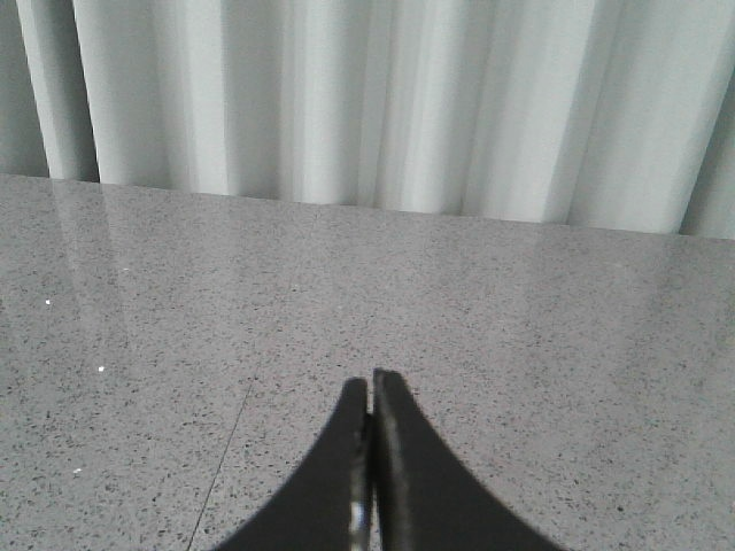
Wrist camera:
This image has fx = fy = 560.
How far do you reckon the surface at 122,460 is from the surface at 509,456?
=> 24.0 cm
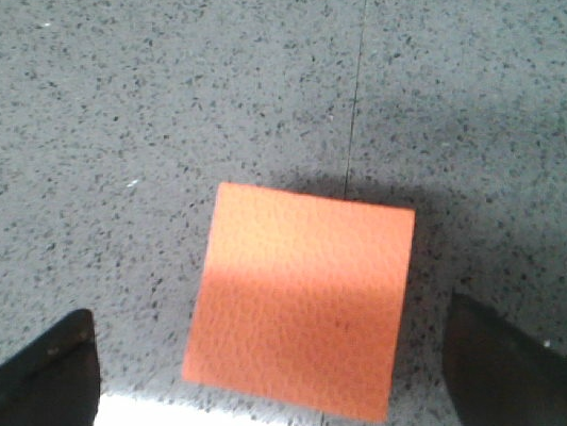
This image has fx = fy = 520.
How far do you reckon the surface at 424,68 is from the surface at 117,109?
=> 13.9 cm
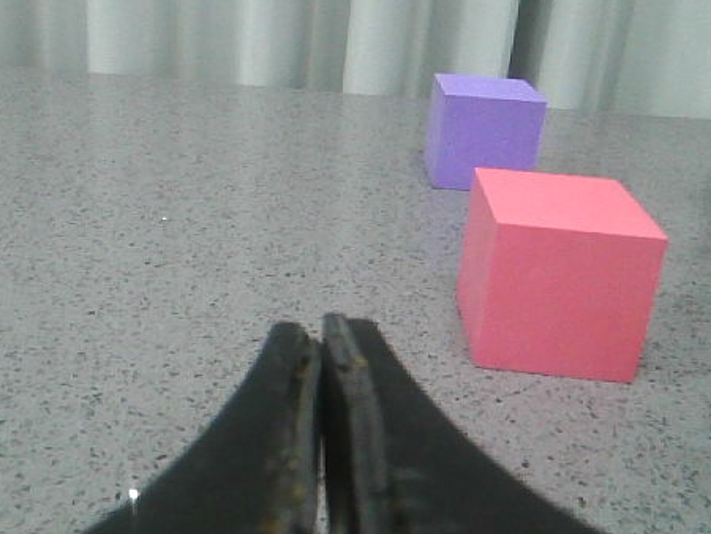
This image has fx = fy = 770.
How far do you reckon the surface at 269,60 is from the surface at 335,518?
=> 61.4 cm
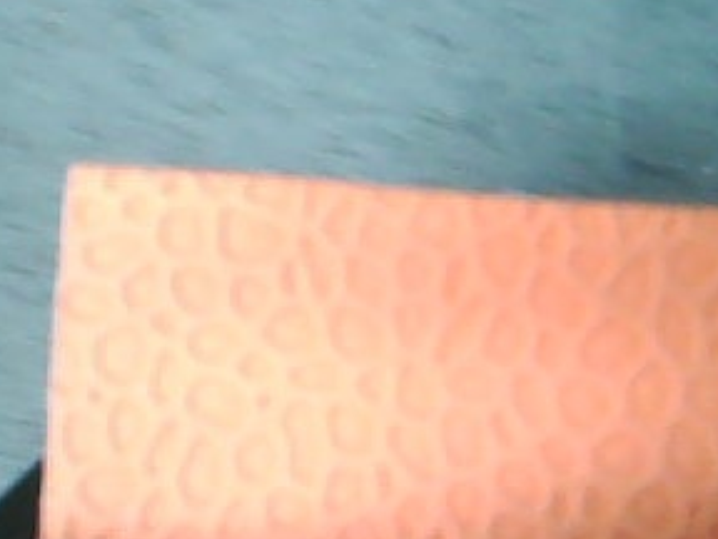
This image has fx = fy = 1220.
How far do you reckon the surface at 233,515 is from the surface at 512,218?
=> 2.8 cm
